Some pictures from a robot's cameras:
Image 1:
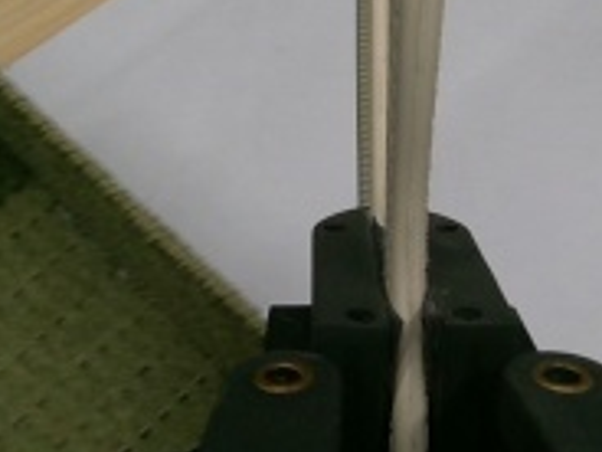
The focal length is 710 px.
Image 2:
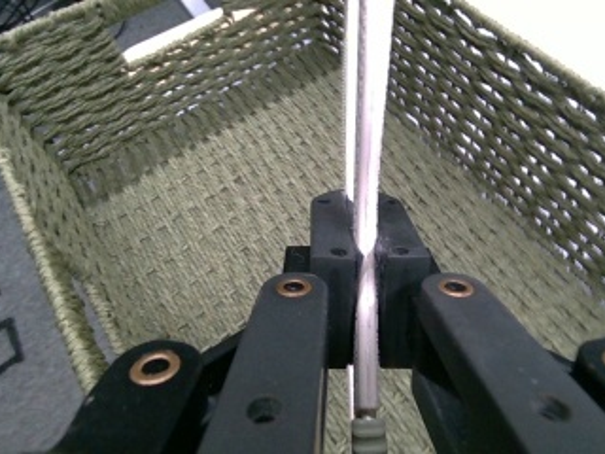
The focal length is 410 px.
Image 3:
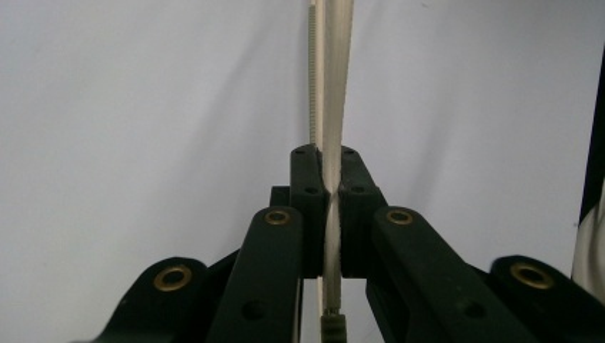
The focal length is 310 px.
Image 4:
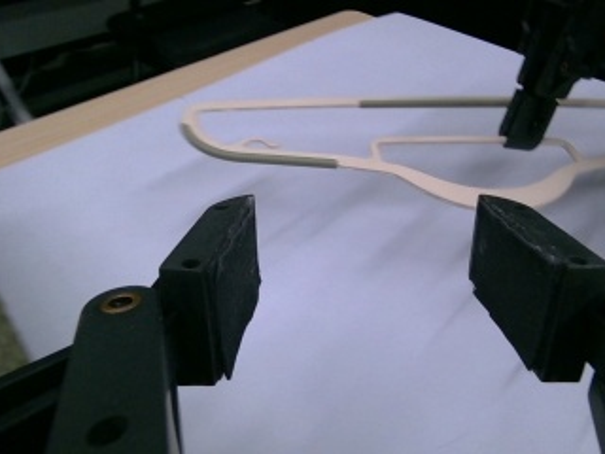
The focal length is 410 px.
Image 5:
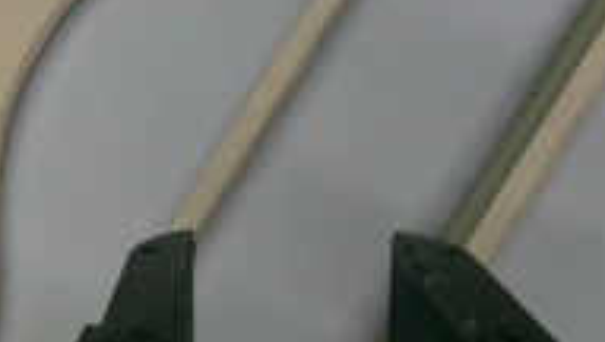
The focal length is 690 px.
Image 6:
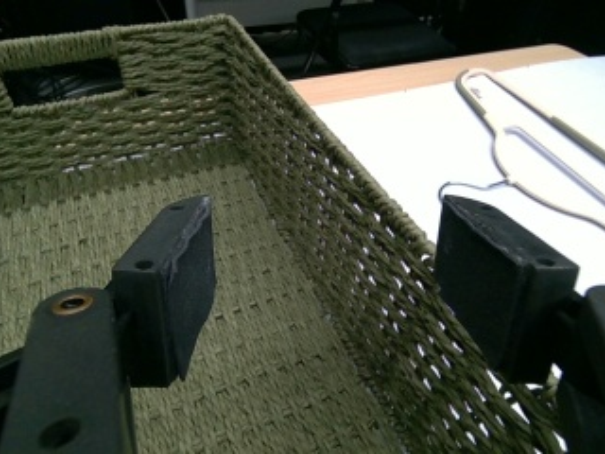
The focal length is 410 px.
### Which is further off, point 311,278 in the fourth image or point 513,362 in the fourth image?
point 311,278 in the fourth image

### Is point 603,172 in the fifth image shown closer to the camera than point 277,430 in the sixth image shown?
yes

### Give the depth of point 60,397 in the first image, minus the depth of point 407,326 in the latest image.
13.5 cm

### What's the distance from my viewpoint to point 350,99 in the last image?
49.5 cm

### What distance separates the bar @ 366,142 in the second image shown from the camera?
8.2 cm

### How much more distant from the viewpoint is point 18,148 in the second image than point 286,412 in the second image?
18.1 cm

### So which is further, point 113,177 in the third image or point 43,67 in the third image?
point 43,67 in the third image

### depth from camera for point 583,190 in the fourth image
35.4 cm

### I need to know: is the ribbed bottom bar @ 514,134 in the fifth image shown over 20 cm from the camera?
no

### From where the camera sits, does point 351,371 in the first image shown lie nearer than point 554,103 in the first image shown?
yes

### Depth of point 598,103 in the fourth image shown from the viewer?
45.6 cm

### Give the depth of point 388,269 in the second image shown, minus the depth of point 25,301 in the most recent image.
-17.8 cm

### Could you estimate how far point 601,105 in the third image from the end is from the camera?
45.6 cm

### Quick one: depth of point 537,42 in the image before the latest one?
16.6 cm

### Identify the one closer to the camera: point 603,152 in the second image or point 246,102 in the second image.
point 603,152 in the second image

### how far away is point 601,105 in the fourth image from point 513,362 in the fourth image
38.8 cm

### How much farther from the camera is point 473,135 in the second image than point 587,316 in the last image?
20.4 cm

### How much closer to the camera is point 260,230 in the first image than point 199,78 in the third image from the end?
17.7 cm

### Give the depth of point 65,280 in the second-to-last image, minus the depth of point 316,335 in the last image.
-10.8 cm

